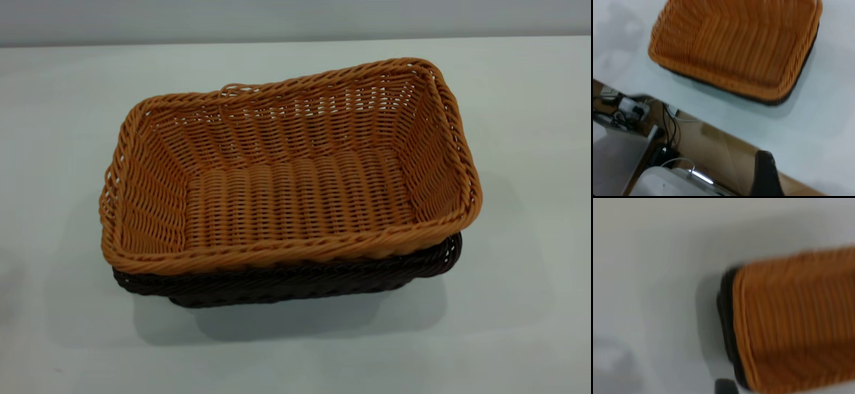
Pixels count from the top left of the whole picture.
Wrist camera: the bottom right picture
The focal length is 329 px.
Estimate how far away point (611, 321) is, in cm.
53.3
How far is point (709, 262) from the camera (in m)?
0.585
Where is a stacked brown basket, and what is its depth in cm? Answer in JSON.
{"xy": [795, 324], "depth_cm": 57.0}
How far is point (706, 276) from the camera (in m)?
0.582
